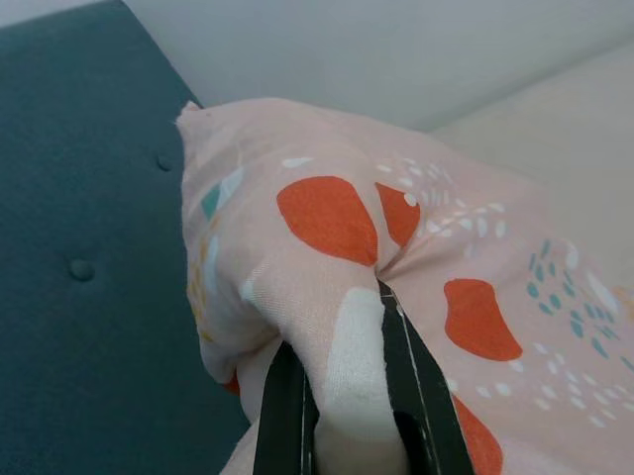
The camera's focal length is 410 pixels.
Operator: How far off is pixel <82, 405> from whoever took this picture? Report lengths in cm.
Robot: 31.6 cm.
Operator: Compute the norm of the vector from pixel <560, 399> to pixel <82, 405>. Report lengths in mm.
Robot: 335 mm.
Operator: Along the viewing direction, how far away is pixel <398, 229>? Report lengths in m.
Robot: 0.121 m.
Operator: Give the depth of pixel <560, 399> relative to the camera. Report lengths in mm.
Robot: 130 mm.
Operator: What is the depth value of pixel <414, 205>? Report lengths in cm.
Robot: 12.8 cm.
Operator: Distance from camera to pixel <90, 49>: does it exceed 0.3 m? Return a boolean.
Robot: True
